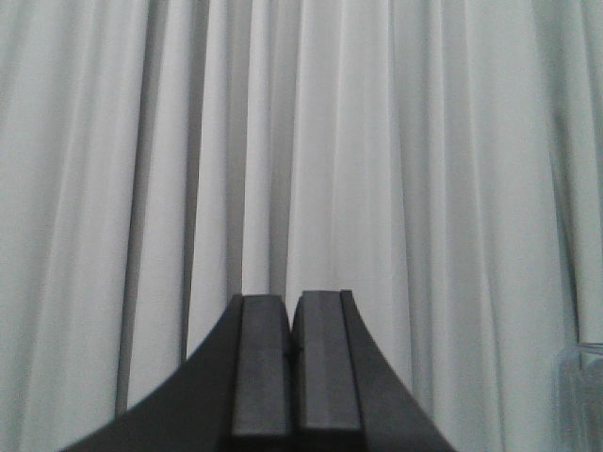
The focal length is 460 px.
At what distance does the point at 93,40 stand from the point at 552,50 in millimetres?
935

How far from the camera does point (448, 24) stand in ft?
3.13

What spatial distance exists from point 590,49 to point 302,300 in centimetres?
108.5

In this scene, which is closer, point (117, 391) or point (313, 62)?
point (117, 391)

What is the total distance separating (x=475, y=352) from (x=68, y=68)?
922mm

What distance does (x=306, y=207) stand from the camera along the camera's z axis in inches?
32.69

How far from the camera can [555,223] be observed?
821mm

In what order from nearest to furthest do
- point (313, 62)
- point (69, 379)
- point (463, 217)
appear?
point (69, 379) < point (463, 217) < point (313, 62)

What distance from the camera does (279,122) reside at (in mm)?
924

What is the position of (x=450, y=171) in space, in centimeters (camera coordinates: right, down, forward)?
(30.2, -6.9, 87.5)

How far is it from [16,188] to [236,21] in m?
0.54

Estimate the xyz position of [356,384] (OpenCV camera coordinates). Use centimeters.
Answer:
(1.1, 3.0, 7.8)

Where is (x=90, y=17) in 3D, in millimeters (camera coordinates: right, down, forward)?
(-407, -391, 953)

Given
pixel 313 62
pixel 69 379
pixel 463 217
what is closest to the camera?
pixel 69 379

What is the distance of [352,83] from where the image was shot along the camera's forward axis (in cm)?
90.1

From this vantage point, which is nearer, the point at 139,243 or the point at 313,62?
the point at 139,243

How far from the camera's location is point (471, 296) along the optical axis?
2.616 ft

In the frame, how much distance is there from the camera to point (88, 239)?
2.664 ft

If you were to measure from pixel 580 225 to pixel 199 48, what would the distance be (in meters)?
0.81

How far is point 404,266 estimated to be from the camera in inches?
31.27

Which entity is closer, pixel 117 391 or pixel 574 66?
pixel 117 391

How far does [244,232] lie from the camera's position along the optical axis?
828mm

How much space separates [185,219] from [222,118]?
0.21 metres
